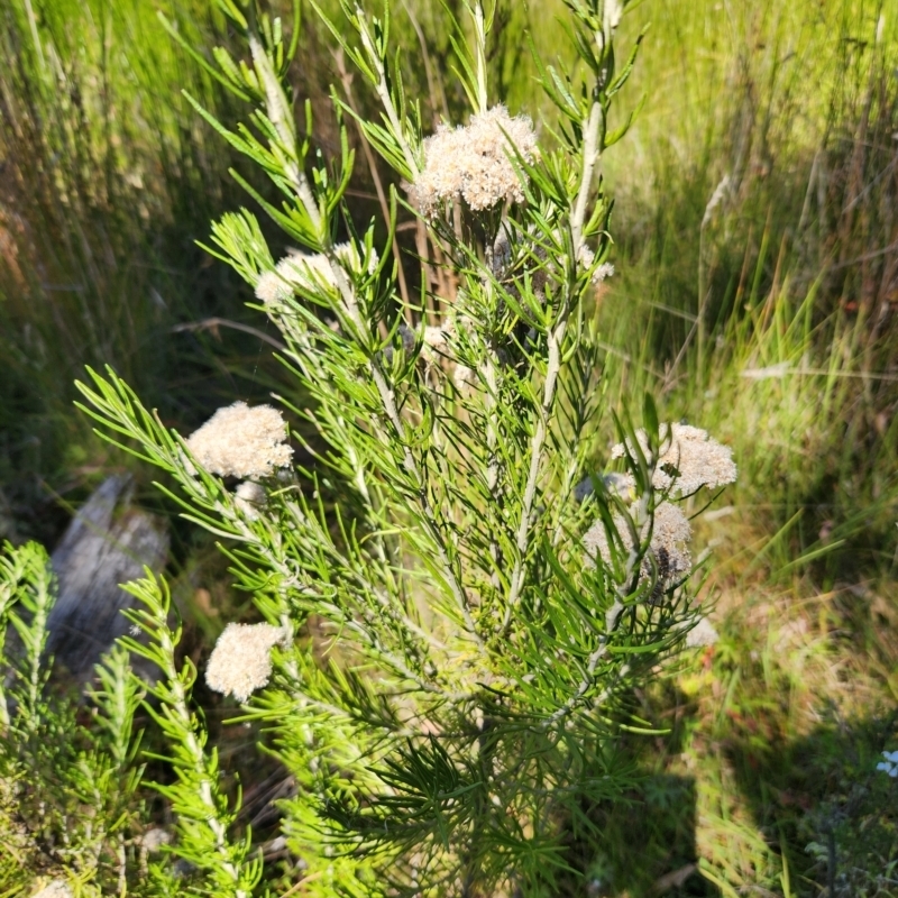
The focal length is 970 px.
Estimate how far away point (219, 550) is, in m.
1.068
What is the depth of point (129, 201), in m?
1.310
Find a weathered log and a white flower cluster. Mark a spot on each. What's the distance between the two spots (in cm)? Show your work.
Weathered log: at (101, 574), depth ≈ 102.2 cm
White flower cluster: at (475, 162), depth ≈ 49.4 cm
Offset across the image ≈ 47.1 cm
Depth offset = 102.2 − 49.4 = 52.8 cm
Distance = √(offset across the image² + depth offset²) = √(47.1² + 52.8²) = 70.8 cm
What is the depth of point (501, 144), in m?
0.492
